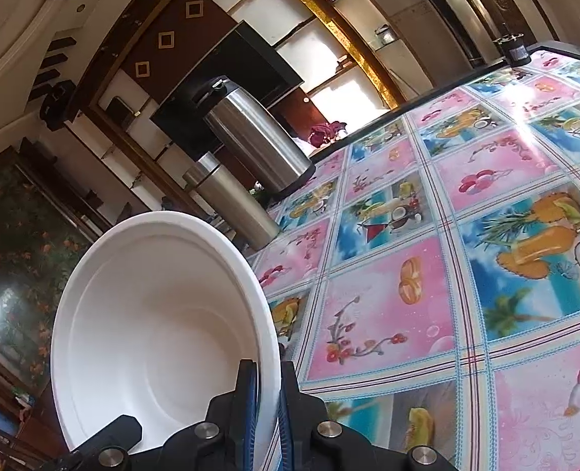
Tell me the distance from the viewpoint to the spot at pixel (137, 114). Tell me briefly. -> It's about 8.8ft away.
Which has the larger depth value, the spot at pixel (100, 62) or the spot at pixel (61, 220)? Tell me briefly. -> Looks like the spot at pixel (61, 220).
I wonder if the spot at pixel (180, 159) is further away from the camera than the spot at pixel (320, 320). Return a boolean. -> True
What's the z-distance of the spot at pixel (190, 94) from the camera? Tell me briefly. -> Somewhere near 7.9ft.
How far into the scene is the spot at pixel (2, 314), counting from the camera? Tell me briefly. -> Looks like 6.3ft.
How far is the spot at pixel (137, 114) located from the spot at pixel (100, 62)? Tell me briefly. -> Just about 2.3ft.
